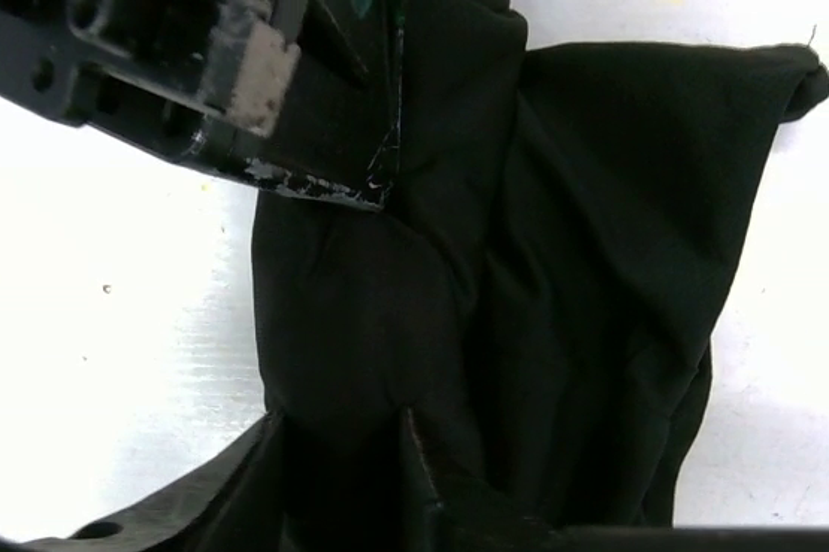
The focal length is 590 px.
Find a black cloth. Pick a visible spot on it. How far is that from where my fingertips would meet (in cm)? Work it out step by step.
Where the fingertips would meet: at (342, 428), depth ≈ 14.9 cm
Black cloth: at (532, 297), depth ≈ 15.9 cm
Ahead = object depth − fingertip depth = 15.9 − 14.9 = 1.0 cm
Right of the fingertips ≈ 5.1 cm
Down from the fingertips ≈ -3.4 cm
Distance = √(ahead² + right² + down²) = √(1.0² + 5.1² + (-3.4)²) = 6.2 cm
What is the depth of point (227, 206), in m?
0.175
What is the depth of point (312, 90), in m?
0.095
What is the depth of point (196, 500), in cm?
8.9
